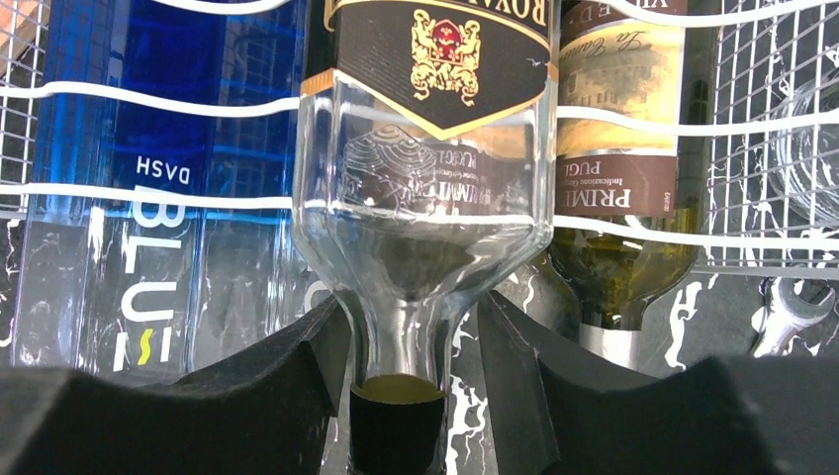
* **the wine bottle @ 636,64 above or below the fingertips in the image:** above
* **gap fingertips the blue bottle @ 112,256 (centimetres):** 15.8
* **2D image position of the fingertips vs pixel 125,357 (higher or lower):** higher
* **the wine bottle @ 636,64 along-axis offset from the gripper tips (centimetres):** 9.3
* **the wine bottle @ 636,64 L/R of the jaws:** right
